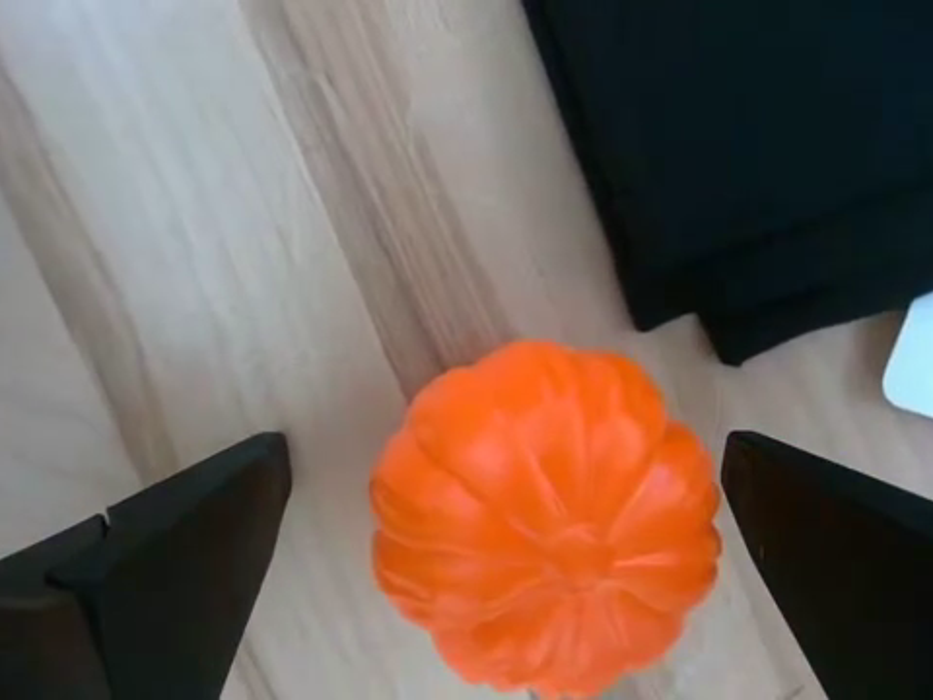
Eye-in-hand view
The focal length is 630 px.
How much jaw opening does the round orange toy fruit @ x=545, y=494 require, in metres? 0.04 m
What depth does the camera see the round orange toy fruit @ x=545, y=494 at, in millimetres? 78 mm
